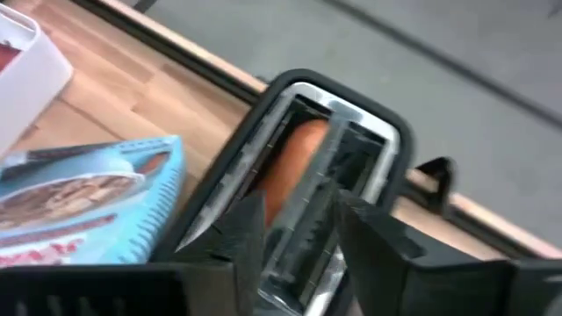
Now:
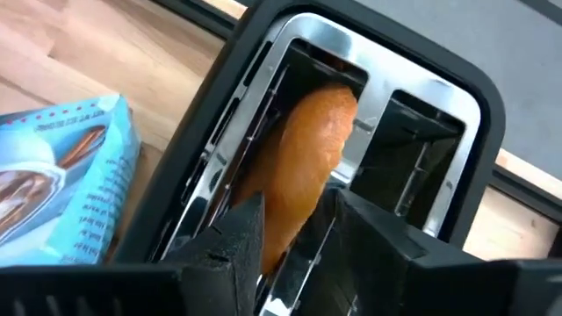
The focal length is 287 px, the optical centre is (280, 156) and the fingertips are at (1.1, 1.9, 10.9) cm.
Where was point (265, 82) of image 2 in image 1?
[279, 116]
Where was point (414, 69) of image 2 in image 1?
[360, 111]
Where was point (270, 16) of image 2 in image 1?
[283, 84]
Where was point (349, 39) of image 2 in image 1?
[326, 97]
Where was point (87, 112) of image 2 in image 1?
[155, 144]
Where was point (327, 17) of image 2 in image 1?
[314, 87]
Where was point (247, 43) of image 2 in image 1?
[271, 96]
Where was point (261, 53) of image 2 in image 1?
[277, 101]
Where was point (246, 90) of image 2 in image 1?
[270, 119]
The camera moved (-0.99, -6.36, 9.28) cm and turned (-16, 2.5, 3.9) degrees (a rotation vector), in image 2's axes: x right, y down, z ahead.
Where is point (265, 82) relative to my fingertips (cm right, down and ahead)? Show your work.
Same point in image 1: (279, 116)
Lens distortion: small
Without the rotation = (279, 116) rotated by (16, -2.5, -3.9) degrees = (260, 29)
Disparity in y = 29 - 82 = -53 px
Pixels from centre = 29 - 156 = -127 px
Depth = (focal length * move down - pixels from centre * move ahead) / disparity = (287 * (-6.36) - (-127) * 9.28) / (-53) = (-1825.32 - (-1178.56)) / (-53) = -646.76 / (-53) = 12.2 cm
Right of the camera = (x - centre x) * depth / focal length = (265 - 280) * 12.2 / 287 = -0.6 cm
Down from the camera = (y - centre y) * depth / focal length = (82 - 156) * 12.2 / 287 = -3.1 cm
Offset = (right, down, depth) - fingertips = (-0.6, -3.1, 12.2) - (1.1, 1.9, 10.9) = (-1.7, -5.0, 1.3) cm
Would the fingertips close on that exact spot? no
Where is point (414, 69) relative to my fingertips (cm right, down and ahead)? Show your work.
Same point in image 1: (360, 111)
Lens distortion: small
Without the rotation = (360, 111) rotated by (16, -2.5, -3.9) degrees = (347, 18)
Disparity in x = 347 - 414 = -67 px
Pixels from centre = 347 - 280 = 67 px
Depth = (focal length * move right - pixels from centre * move ahead) / disparity = (287 * (-0.99) - 67 * 9.28) / (-67) = (-284.13 - 621.76) / (-67) = -905.89 / (-67) = 13.5 cm
Right of the camera = (x - centre x) * depth / focal length = (414 - 280) * 13.5 / 287 = 6.3 cm
Down from the camera = (y - centre y) * depth / focal length = (69 - 156) * 13.5 / 287 = -4.1 cm
Offset = (right, down, depth) - fingertips = (6.3, -4.1, 13.5) - (1.1, 1.9, 10.9) = (5.2, -6.0, 2.6) cm
Would the fingertips close on that exact spot? no
